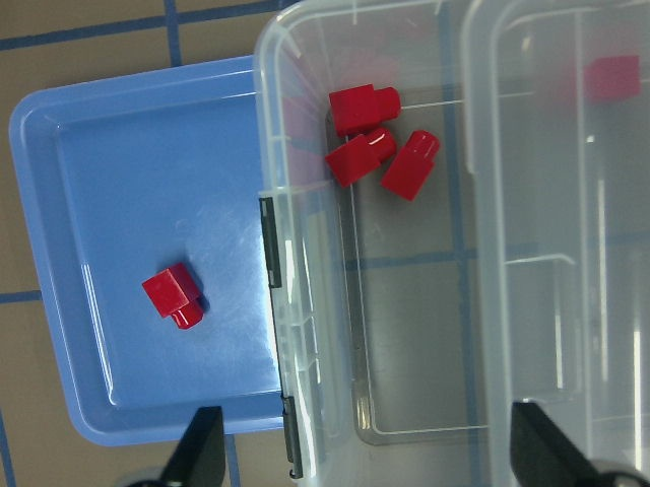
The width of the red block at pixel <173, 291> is 40 millimeters.
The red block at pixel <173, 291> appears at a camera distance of 422 millimeters.
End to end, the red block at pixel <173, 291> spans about 57 millimeters.
